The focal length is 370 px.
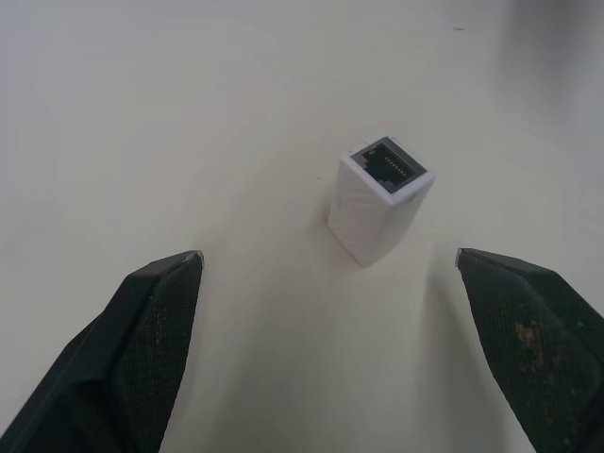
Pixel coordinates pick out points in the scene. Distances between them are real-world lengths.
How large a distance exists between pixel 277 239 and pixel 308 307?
24mm

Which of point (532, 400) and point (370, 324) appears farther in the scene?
point (370, 324)

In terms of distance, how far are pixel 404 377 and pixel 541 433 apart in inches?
1.46

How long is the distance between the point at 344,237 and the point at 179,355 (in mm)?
57

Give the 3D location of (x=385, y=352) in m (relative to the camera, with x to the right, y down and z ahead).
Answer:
(0.023, 0.034, 0.103)

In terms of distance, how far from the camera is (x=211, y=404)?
0.295 feet

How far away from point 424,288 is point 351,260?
2.4 centimetres

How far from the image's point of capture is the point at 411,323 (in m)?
0.108

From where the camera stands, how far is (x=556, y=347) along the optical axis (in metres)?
0.062

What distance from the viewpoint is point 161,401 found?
0.071 meters

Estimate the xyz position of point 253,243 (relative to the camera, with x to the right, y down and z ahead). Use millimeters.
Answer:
(-15, 5, 118)

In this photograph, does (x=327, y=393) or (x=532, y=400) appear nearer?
(x=532, y=400)

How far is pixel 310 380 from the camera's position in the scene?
0.098 m

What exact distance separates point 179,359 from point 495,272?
72mm

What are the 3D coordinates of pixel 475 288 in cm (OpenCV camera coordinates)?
(4.3, 1.5, 9.1)

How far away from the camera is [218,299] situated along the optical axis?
0.107m

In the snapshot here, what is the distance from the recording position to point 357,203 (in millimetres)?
100

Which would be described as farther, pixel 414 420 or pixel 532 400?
pixel 414 420

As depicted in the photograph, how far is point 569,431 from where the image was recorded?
0.193 feet

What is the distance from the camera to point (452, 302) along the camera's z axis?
11.2 cm

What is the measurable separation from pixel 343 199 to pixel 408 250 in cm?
3.2
